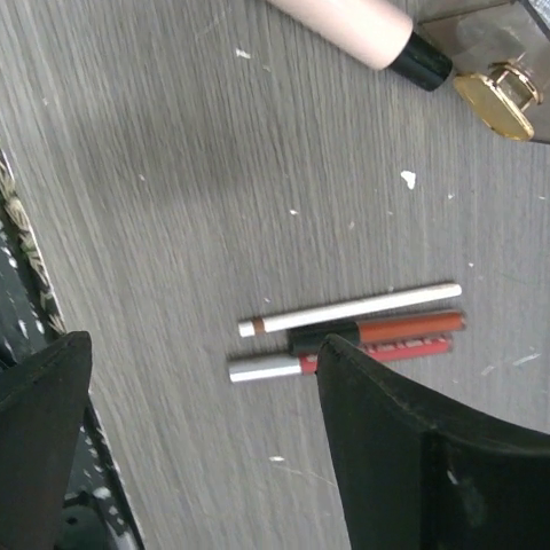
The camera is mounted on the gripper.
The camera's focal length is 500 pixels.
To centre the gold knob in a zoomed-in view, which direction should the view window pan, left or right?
right

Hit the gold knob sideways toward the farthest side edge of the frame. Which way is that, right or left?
left

